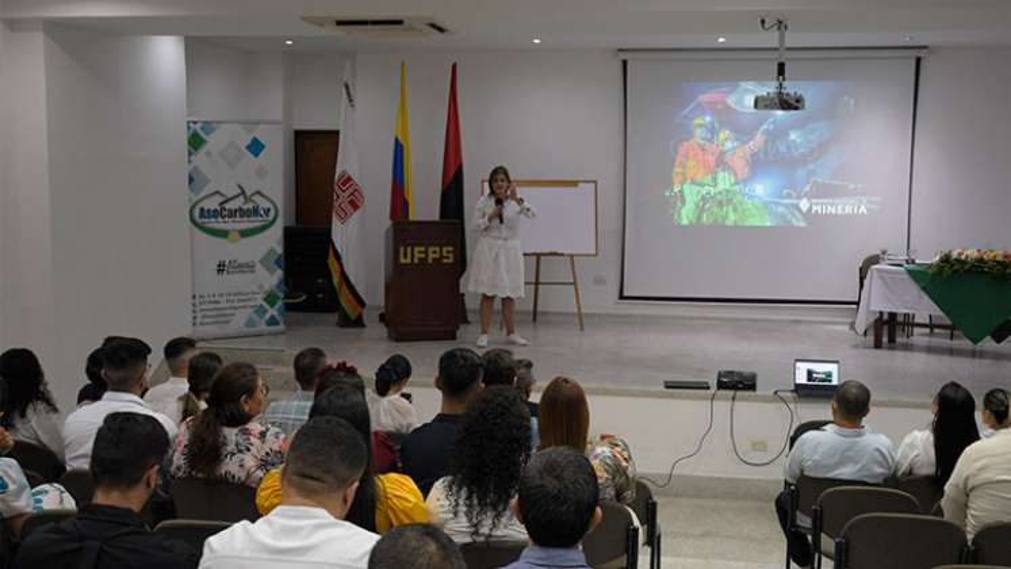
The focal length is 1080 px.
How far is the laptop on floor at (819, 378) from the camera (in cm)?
701.2
